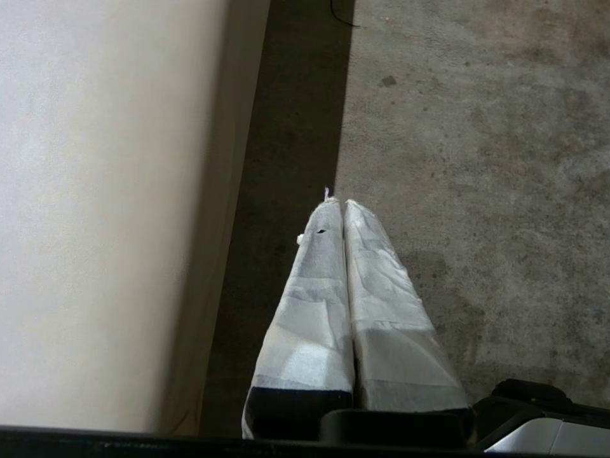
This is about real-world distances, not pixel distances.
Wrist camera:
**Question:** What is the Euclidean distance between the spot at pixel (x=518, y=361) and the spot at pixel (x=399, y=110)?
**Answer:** 436 mm

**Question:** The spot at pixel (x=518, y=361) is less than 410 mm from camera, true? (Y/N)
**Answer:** N

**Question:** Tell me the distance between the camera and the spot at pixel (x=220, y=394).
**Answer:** 594 mm

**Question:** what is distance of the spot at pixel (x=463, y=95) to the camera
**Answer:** 690 mm

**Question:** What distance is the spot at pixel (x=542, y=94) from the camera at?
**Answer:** 698 mm

